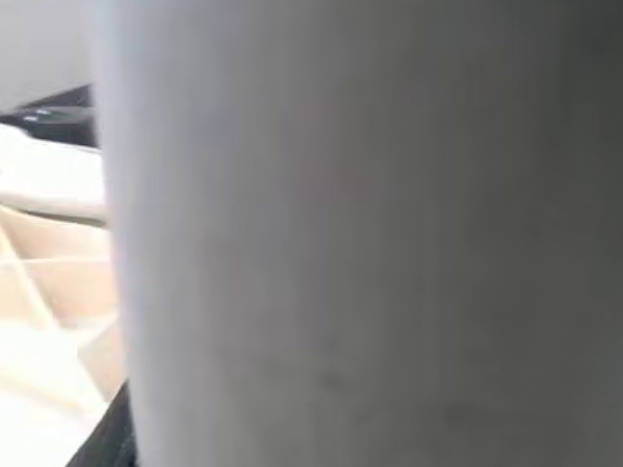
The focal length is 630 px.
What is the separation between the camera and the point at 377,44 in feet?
0.13

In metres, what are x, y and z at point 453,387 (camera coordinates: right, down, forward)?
(0.011, 0.012, 0.047)

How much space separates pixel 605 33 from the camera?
40 mm

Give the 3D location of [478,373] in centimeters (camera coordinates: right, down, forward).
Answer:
(1.2, 1.0, 4.7)

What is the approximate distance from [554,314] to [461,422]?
0.035 ft

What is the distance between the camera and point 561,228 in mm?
43

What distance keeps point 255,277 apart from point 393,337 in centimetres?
1.1

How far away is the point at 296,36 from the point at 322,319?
19 mm

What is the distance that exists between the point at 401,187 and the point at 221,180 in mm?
12

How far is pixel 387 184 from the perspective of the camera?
0.04m

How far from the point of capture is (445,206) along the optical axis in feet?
0.14

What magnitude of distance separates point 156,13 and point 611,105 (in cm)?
2.9

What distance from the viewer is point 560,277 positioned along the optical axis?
45 millimetres

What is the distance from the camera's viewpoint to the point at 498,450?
0.163 feet

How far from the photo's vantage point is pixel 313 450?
1.98 inches

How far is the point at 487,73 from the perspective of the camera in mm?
40

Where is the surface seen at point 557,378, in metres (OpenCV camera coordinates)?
(0.018, 0.011, 0.048)
